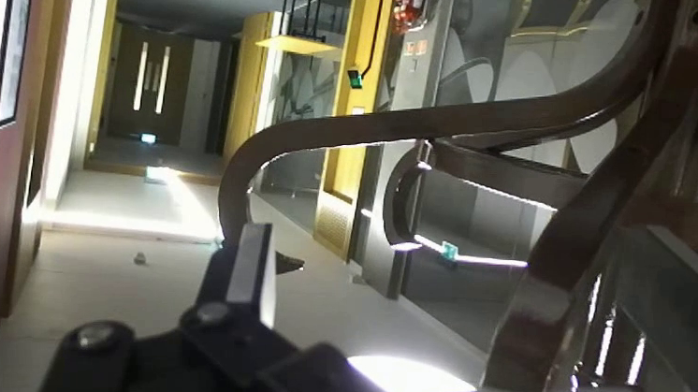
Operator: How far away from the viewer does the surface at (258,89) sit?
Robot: The camera is 766.7 centimetres from the surface at (258,89).
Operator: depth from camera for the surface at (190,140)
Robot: Roughly 788.6 centimetres.
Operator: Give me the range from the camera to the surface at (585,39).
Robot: Estimated at 416.2 centimetres.
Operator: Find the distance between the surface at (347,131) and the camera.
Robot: 40.7 centimetres, roughly.
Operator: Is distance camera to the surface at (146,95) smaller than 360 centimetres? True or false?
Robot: False
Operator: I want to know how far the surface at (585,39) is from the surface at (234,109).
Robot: Approximately 462.9 centimetres.
